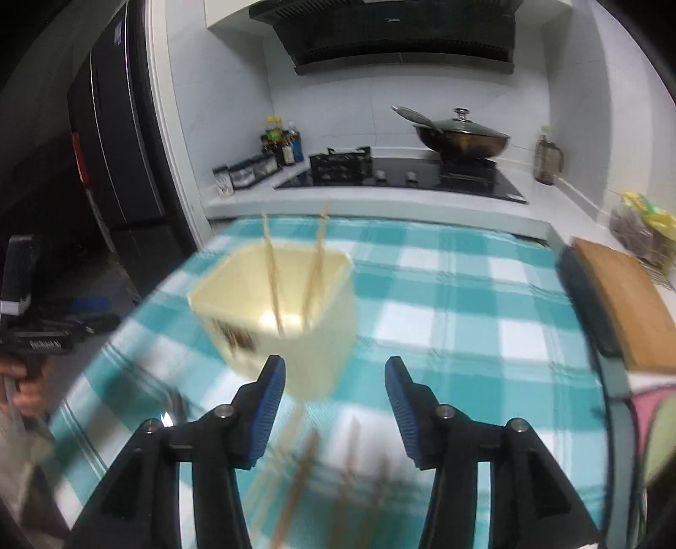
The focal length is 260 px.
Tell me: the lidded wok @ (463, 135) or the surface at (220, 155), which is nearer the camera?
lidded wok @ (463, 135)
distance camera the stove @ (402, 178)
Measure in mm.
694
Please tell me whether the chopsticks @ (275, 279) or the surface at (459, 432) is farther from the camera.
chopsticks @ (275, 279)
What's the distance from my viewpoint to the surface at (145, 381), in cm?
31.3
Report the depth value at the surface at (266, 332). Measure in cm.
20.8
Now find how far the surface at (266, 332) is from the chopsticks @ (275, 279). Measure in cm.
13.1
